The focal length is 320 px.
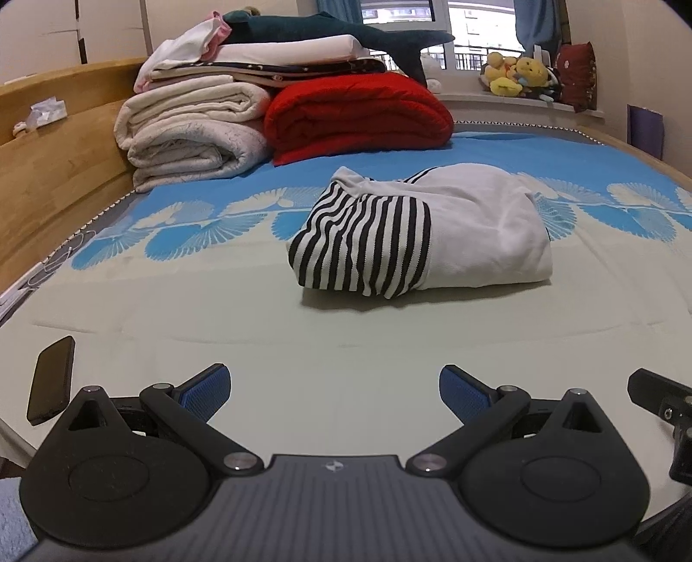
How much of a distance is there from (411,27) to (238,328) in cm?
240.1

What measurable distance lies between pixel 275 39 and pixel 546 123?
50.47 inches

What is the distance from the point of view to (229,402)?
27.0cm

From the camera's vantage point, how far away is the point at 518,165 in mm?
719

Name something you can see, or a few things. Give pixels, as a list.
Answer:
- dark phone [50,381]

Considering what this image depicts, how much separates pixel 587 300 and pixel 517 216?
0.437ft

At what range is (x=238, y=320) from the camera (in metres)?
0.363

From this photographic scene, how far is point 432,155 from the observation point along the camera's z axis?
2.785 ft

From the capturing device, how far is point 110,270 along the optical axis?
54.7cm

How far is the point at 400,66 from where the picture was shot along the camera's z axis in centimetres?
94.9

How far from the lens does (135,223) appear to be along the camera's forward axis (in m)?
0.756

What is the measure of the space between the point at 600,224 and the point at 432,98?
0.644 m

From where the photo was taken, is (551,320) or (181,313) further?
(181,313)

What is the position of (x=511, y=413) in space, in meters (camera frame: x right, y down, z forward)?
(0.049, 0.034, 0.076)

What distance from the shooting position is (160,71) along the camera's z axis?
2.698 feet

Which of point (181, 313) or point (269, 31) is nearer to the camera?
point (181, 313)

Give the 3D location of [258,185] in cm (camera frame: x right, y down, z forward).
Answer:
(-20.6, -27.6, 80.3)

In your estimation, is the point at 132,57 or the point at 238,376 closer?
the point at 238,376
